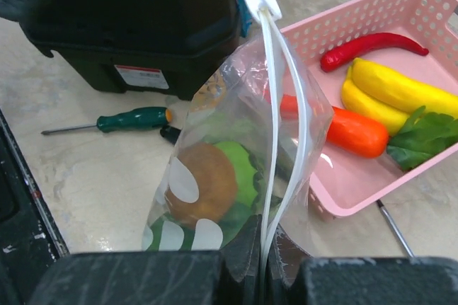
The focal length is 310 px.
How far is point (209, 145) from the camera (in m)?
0.161
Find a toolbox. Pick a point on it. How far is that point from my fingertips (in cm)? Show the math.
Where the fingertips would meet: at (263, 221), depth ≈ 14.6 cm
Toolbox: at (139, 14), depth ≈ 26.8 cm
Forward = object depth − fingertip depth = 26.8 − 14.6 = 12.2 cm
Right of the fingertips ≈ -11.0 cm
Down from the fingertips ≈ -15.1 cm
Straight-line distance = √(forward² + right² + down²) = √(12.2² + (-11.0)² + (-15.1)²) = 22.3 cm
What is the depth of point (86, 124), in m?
0.387
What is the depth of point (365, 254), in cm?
32.5
